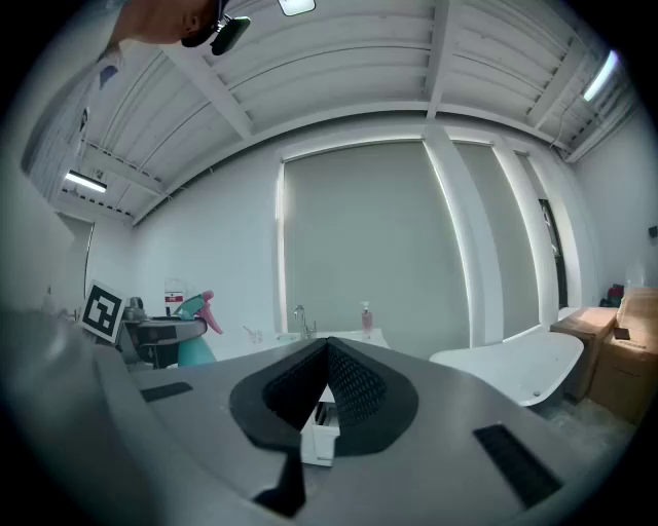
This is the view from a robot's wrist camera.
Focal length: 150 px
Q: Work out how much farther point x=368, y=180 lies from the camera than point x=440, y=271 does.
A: 0.23 m
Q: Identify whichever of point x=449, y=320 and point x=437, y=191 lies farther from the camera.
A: point x=437, y=191
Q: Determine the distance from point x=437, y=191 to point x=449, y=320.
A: 1.13 m
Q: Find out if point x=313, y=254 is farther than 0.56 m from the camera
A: yes
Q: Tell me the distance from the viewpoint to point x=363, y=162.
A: 1.37 m
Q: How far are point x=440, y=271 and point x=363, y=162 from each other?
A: 1.23 m
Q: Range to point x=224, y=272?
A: 1.30 m
